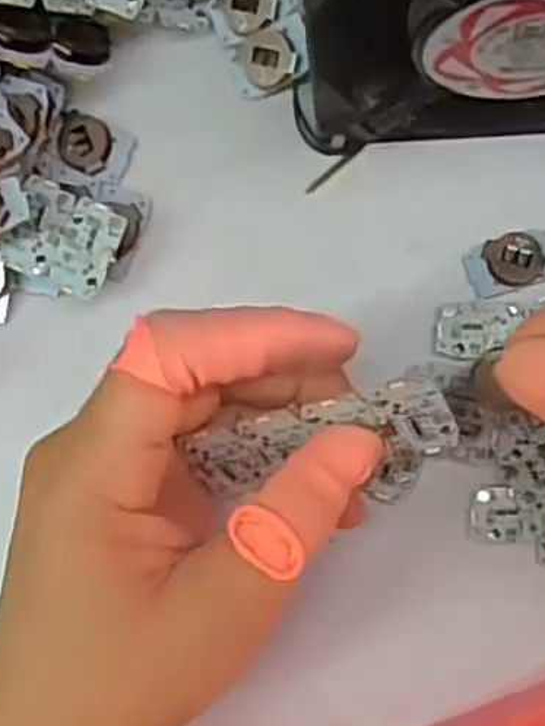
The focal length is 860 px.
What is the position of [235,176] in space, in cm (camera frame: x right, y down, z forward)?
(-1.1, -6.1, 29.8)

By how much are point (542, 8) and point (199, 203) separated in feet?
0.418

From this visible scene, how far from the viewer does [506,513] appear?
26.7 centimetres

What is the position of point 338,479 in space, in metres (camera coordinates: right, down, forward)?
(0.017, 0.030, 0.213)

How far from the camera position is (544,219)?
286 mm

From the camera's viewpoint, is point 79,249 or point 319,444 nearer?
point 319,444

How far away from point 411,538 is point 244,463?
0.240 feet

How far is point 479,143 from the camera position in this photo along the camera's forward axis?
11.53 inches

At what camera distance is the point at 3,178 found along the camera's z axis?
275 mm

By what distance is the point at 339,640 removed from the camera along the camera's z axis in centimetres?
27.7

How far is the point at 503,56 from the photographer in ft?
0.774

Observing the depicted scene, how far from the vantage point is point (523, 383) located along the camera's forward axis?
20.4 centimetres

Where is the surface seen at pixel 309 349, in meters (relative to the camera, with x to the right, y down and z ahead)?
(0.009, -0.002, 0.209)

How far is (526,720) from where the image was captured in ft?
0.708

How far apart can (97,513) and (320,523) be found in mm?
54

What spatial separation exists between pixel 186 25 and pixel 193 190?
0.054 m

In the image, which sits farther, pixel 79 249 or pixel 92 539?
pixel 79 249

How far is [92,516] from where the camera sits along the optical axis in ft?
0.641

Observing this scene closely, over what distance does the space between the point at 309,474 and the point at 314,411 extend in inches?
0.66

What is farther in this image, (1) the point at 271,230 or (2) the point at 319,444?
(1) the point at 271,230

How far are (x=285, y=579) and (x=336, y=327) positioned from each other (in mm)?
62
